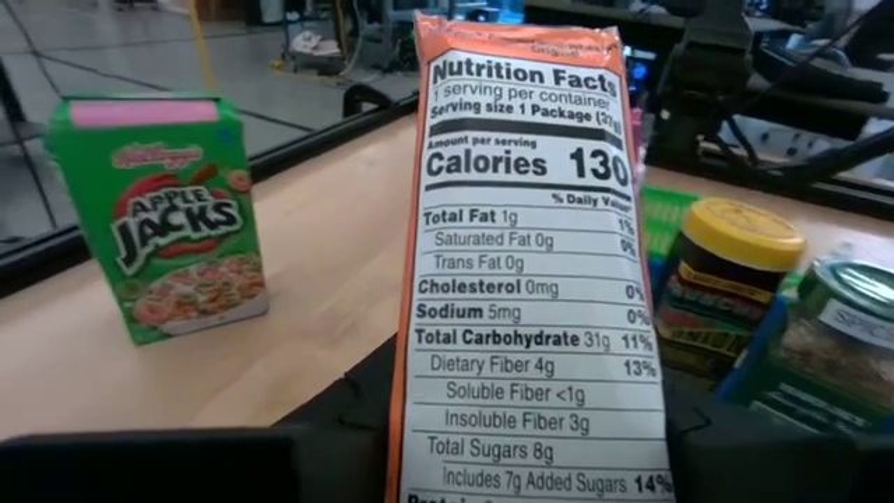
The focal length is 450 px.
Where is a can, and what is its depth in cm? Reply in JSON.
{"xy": [736, 249], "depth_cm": 18.5}
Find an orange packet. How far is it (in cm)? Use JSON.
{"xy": [528, 398], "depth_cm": 6.3}
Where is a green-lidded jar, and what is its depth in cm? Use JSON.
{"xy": [817, 382], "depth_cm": 16.7}
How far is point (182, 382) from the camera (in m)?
0.232
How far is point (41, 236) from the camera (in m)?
0.287
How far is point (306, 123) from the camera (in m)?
3.031
